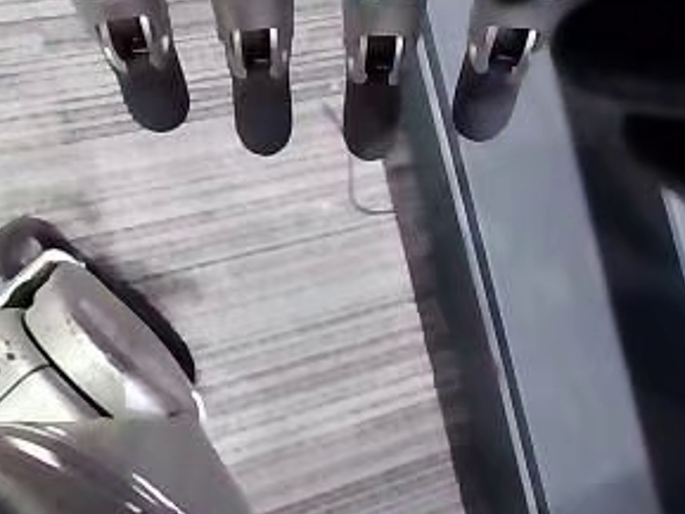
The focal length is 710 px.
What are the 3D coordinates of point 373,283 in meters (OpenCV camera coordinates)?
(0.027, 0.023, 0.619)

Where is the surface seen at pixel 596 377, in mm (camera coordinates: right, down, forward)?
(184, 88, 517)

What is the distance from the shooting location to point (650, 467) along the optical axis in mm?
522

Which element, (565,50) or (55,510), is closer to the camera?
(565,50)

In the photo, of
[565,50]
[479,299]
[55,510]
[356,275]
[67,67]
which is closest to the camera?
[565,50]

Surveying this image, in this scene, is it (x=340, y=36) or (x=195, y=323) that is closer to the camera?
(x=195, y=323)

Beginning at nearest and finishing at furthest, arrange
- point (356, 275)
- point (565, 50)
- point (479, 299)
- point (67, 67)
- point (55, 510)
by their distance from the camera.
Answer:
point (565, 50) → point (55, 510) → point (479, 299) → point (67, 67) → point (356, 275)

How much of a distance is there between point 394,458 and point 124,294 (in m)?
0.263

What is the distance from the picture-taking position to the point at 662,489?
20.56 inches

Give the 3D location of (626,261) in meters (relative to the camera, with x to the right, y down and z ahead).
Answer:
(0.210, 0.004, 0.536)

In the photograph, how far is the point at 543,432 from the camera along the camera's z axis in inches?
19.64

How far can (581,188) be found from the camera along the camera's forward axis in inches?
20.90

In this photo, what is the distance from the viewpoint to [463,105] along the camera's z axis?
0.536 ft

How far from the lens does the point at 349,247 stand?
0.616 meters

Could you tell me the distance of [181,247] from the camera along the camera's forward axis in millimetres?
573

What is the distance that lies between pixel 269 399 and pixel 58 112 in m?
0.273

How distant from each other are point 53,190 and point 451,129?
11.71 inches

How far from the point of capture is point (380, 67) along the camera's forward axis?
0.153 m

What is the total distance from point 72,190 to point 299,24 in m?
0.230

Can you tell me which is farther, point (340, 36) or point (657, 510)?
point (340, 36)

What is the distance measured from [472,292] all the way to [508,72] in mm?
376

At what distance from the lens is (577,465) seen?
1.652 feet

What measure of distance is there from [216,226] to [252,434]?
0.171 metres
